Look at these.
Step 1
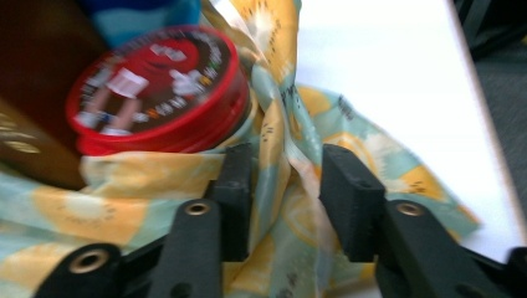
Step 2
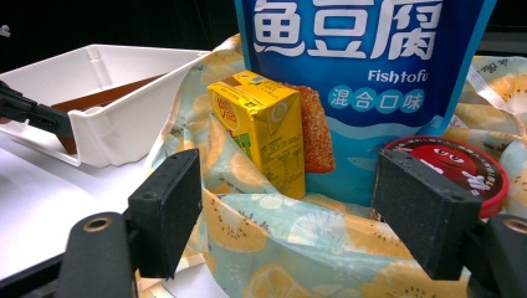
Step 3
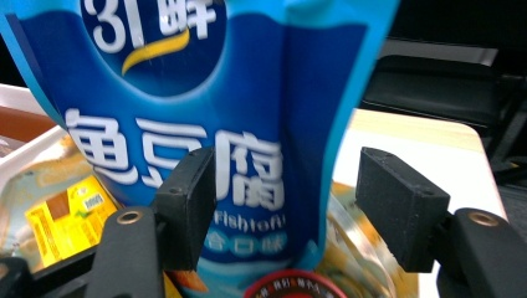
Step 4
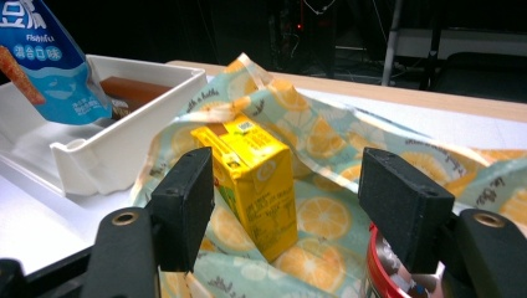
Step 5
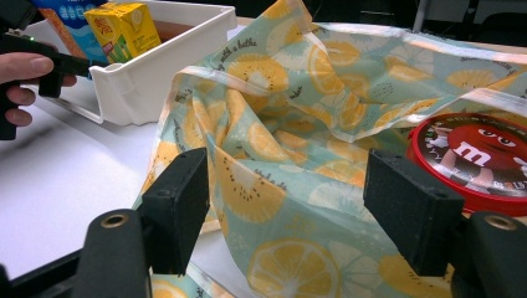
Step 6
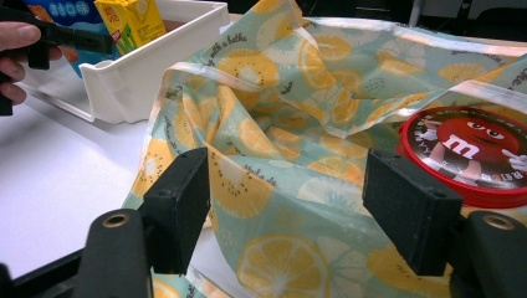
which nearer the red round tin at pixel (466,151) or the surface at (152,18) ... The red round tin at pixel (466,151)
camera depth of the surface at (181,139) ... 0.223 m
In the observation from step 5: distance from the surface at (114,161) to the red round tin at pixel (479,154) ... 0.299 m
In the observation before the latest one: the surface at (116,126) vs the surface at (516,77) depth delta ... 0.204 m
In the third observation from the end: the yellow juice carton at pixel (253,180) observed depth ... 0.160 m
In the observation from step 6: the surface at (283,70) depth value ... 0.194 m
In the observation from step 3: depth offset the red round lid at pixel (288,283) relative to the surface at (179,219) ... 0.076 m
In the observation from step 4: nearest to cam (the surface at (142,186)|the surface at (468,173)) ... The surface at (468,173)
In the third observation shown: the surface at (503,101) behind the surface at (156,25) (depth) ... 0.699 m
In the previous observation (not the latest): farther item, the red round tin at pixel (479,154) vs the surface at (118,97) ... The surface at (118,97)
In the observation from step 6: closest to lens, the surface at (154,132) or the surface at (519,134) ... The surface at (519,134)
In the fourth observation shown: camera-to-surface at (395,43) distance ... 1.488 m
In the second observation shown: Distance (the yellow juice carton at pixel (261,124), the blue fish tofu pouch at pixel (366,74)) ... 0.074 m
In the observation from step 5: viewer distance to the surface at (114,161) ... 0.278 m
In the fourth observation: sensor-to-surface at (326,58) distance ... 1.743 m
